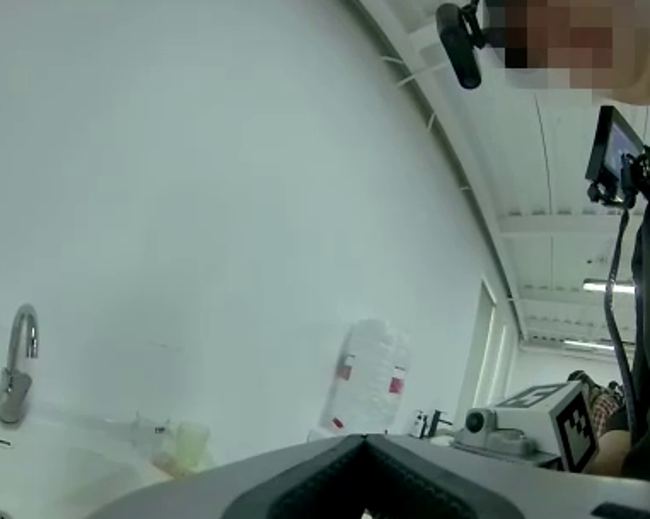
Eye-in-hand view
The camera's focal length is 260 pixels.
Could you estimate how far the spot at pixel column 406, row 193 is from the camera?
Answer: Around 4.7 feet.
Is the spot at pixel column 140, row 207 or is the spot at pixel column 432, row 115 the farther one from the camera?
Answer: The spot at pixel column 432, row 115.
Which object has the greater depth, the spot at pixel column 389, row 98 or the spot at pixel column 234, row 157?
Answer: The spot at pixel column 389, row 98.
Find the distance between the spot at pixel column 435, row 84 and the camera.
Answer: Around 5.0 feet.
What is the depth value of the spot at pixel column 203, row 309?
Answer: Around 2.3 feet.
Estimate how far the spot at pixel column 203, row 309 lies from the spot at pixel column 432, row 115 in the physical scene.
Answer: Around 6.3 feet.
